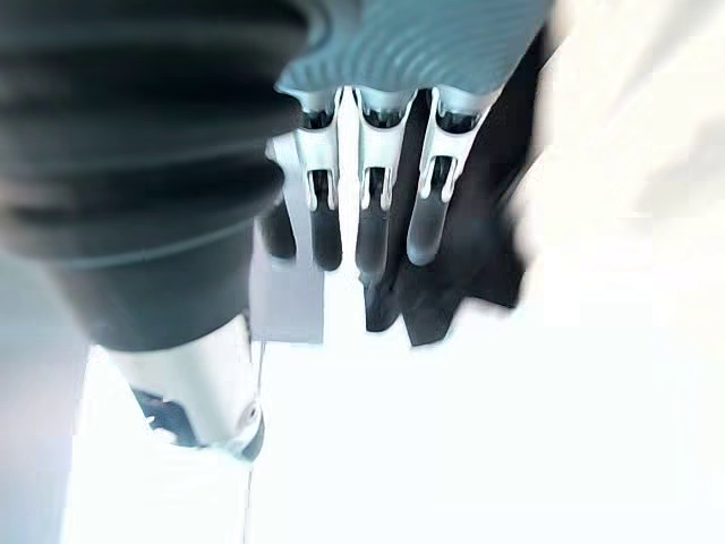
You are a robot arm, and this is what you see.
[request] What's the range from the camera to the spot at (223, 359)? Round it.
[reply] 0.08 m
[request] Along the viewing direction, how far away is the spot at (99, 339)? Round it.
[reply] 0.07 m
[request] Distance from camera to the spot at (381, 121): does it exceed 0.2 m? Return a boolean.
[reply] False
